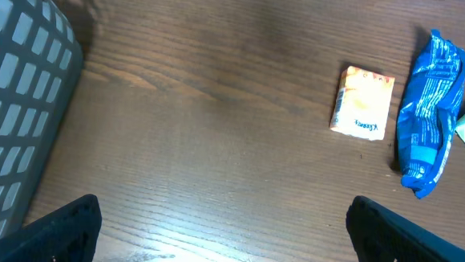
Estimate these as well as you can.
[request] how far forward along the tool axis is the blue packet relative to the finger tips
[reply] 21.1 cm
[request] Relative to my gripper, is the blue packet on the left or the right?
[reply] right
